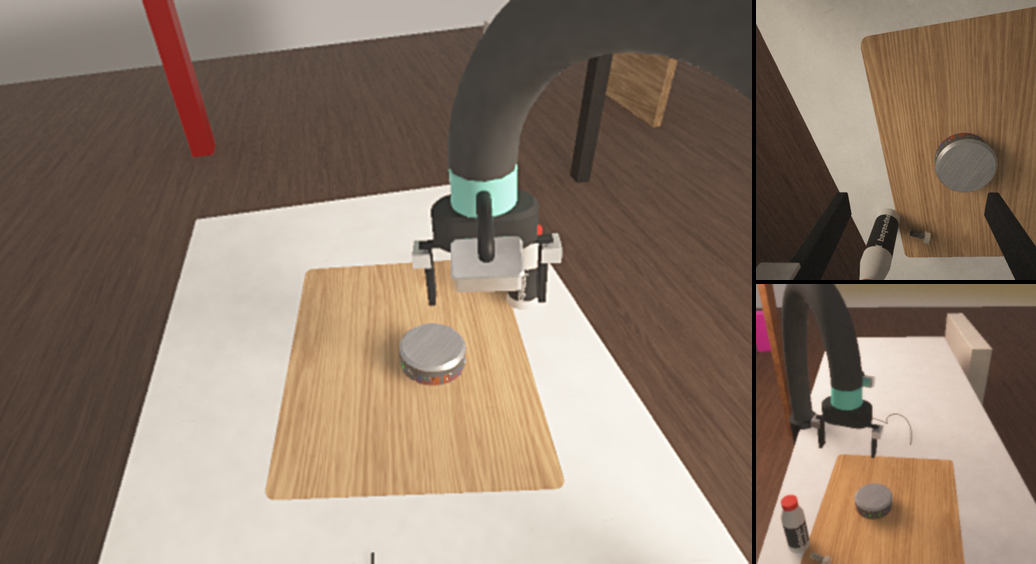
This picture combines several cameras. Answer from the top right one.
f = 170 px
L/R offset from the gripper to the bottle (inches; positive means left) = 2.1
lateral correction for the can (inches; count left as positive) = -2.6
the can ahead of fingertips along the gripper's axis (inches) = 3.7
end effector approach distance the bottle (inches) = 2.5
forward fingertip travel left to the bolt (inches) = 4.8
